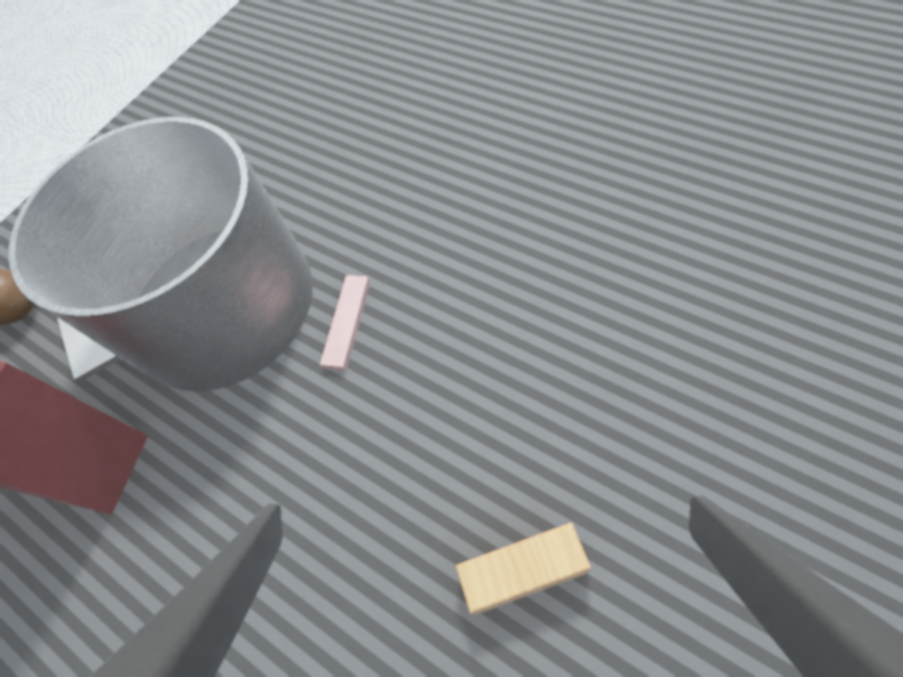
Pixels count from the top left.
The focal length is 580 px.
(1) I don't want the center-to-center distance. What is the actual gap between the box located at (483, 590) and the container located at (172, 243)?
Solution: 17.7 centimetres
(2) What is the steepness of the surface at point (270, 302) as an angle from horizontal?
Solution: 89 degrees
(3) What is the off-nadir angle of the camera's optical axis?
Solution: 29 degrees
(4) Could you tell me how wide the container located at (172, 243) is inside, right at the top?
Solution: 12.9 centimetres
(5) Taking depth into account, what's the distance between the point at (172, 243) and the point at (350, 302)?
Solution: 15.1 centimetres
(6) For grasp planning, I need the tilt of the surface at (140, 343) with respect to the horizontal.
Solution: 90 degrees
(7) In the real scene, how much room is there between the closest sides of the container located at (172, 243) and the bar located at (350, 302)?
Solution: 2.3 centimetres
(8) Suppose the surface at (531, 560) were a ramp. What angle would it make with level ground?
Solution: 0 degrees
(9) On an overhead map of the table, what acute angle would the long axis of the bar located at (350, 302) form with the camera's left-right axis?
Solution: 80 degrees
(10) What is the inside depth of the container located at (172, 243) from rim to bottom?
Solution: 10.0 centimetres
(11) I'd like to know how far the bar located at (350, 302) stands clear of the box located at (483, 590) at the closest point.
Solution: 13.9 centimetres
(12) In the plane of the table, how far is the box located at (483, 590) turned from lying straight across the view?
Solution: 18 degrees
